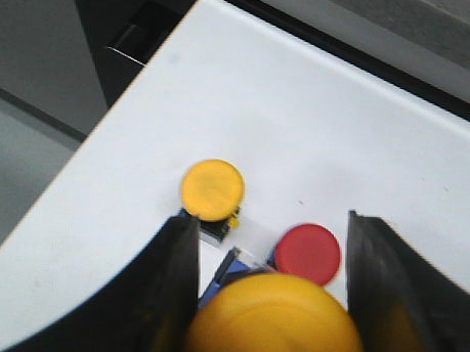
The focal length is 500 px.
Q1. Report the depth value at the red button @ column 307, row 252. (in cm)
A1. It's about 28.2 cm away.

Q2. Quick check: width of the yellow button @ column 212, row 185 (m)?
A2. Probably around 0.035 m.

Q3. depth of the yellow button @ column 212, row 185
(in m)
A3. Depth: 0.291 m.

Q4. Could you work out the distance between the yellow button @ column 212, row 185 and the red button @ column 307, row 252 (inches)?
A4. 2.6 in

